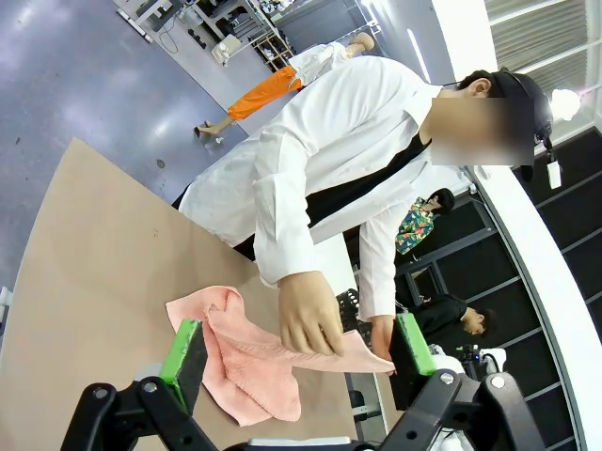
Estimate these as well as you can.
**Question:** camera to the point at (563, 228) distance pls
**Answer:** 380.6 centimeters

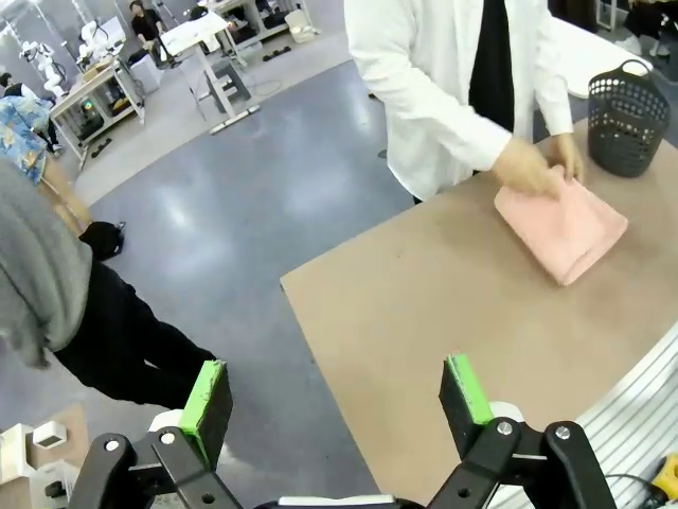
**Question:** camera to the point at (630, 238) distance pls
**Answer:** 69.2 centimeters

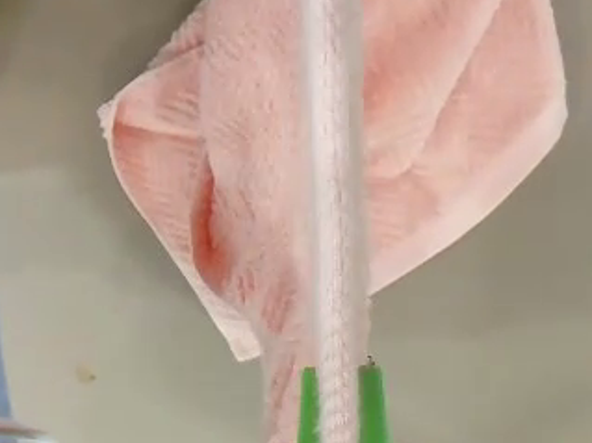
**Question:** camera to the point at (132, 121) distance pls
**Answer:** 49.2 centimeters

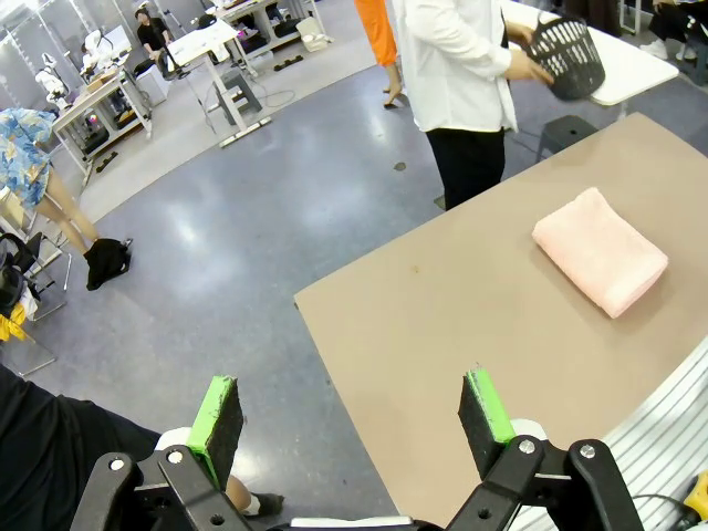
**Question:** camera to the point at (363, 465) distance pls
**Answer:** 145.0 centimeters

